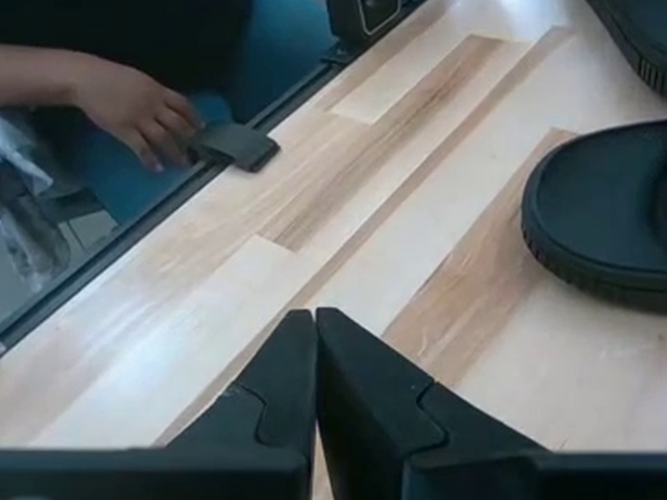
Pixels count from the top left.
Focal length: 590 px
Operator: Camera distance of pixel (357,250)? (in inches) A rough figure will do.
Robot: 11 inches.
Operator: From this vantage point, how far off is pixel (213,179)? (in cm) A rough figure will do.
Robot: 33 centimetres.
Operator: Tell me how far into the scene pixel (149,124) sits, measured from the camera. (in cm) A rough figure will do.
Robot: 47 centimetres.
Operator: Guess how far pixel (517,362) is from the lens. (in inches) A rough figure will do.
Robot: 9 inches.
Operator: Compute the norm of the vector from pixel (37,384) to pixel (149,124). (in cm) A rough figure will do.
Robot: 27 centimetres.
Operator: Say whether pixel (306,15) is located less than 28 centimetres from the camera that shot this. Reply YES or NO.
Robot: NO.
